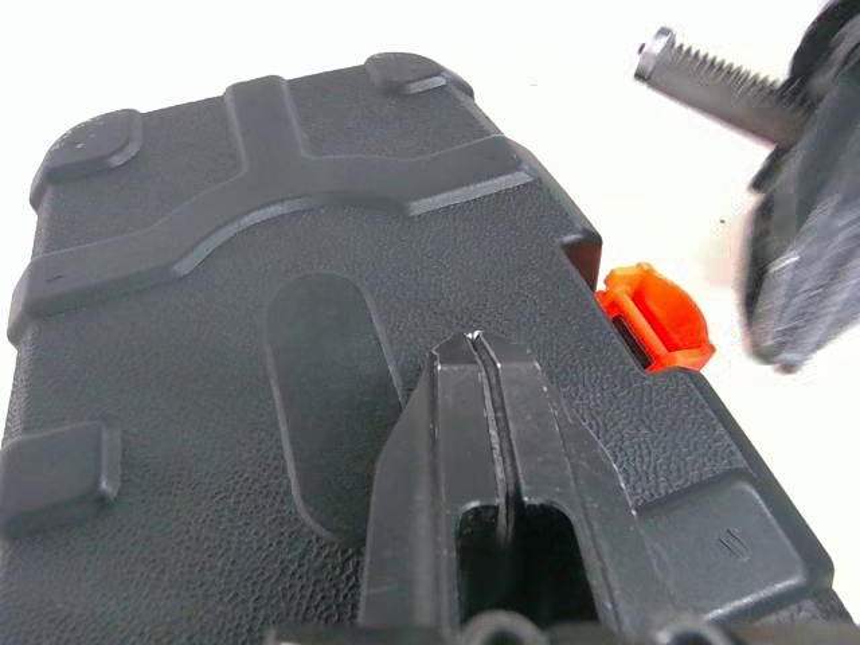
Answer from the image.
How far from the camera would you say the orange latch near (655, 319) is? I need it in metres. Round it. 0.11 metres
